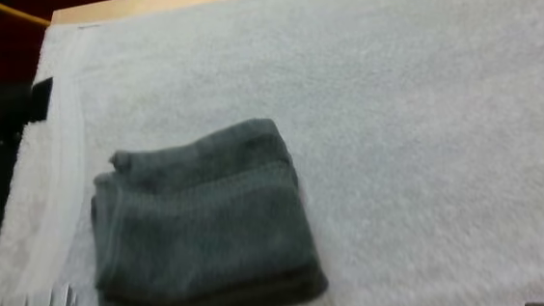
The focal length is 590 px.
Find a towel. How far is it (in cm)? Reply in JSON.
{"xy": [204, 221], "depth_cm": 42.0}
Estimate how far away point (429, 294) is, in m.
0.42
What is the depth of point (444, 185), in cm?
49.1
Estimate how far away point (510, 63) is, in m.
0.58
